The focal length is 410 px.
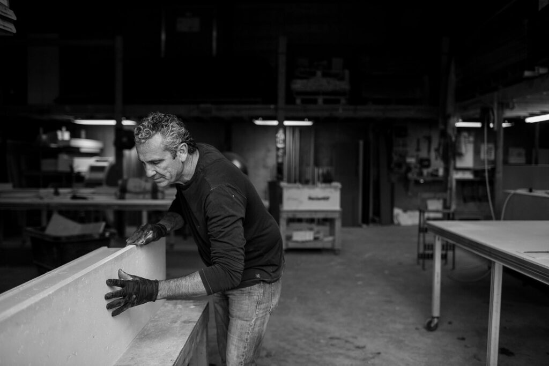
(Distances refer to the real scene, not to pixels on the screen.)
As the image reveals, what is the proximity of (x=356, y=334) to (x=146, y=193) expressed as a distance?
15.9ft

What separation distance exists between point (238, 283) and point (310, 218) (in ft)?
23.9

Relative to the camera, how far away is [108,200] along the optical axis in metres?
6.62

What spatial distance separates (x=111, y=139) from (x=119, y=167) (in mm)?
2376

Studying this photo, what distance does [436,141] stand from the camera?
10375 millimetres

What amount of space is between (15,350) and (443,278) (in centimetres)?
523

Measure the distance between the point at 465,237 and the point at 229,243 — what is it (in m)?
2.07

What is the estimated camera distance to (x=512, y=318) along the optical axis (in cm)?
397

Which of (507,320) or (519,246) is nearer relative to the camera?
(519,246)

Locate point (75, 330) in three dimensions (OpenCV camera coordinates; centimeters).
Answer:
(-72, 53, 147)

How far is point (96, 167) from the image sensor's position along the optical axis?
972 cm

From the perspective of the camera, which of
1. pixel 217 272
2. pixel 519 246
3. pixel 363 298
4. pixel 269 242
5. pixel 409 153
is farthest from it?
pixel 409 153

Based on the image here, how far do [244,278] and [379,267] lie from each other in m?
4.36

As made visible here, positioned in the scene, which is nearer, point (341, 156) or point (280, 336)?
point (280, 336)

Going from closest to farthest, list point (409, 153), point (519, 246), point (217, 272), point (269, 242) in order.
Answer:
point (217, 272), point (269, 242), point (519, 246), point (409, 153)

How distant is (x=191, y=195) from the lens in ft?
6.32

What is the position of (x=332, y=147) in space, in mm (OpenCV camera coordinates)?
(1498, -925, 10445)

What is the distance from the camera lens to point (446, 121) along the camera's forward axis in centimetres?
745

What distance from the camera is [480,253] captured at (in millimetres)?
2797

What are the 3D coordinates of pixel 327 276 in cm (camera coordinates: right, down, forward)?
(71, 127, 548)

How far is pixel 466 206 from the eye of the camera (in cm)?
914

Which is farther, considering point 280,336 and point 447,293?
point 447,293

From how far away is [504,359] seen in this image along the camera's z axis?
10.3ft
